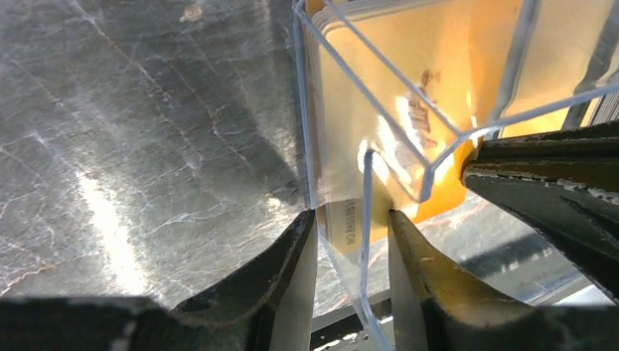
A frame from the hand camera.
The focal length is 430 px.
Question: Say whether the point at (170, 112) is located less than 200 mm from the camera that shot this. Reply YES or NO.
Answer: YES

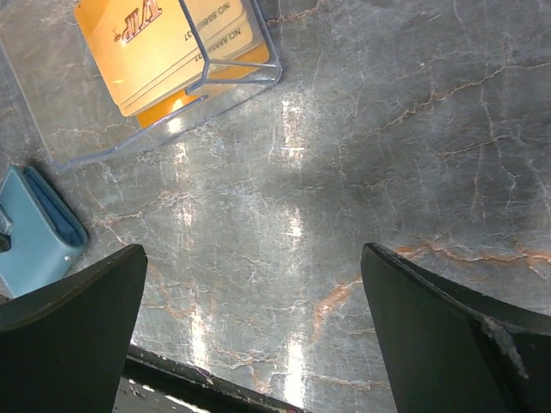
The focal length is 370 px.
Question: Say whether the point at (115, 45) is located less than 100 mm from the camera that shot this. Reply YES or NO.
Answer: NO

